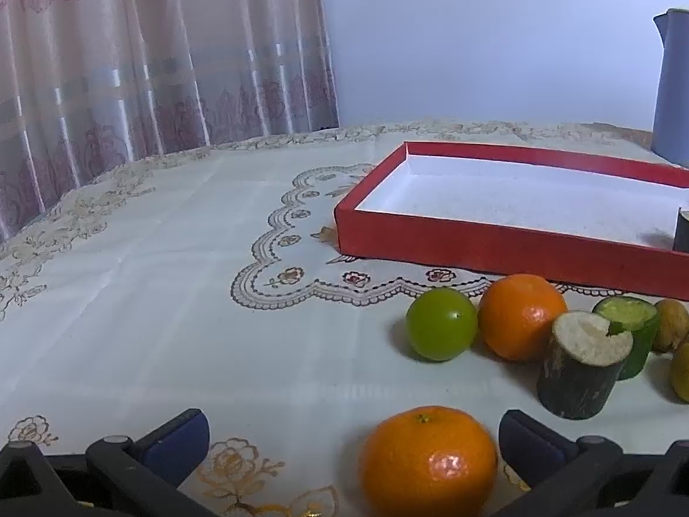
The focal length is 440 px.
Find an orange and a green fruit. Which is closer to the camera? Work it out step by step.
Orange: at (430, 461), depth ~ 12.0 cm
Green fruit: at (443, 316), depth ~ 19.2 cm
Depths: 12.0 < 19.2
Closer: orange
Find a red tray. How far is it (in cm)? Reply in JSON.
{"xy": [568, 217], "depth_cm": 32.2}
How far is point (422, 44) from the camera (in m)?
1.08
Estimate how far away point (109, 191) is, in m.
0.53
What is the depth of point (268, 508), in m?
0.15
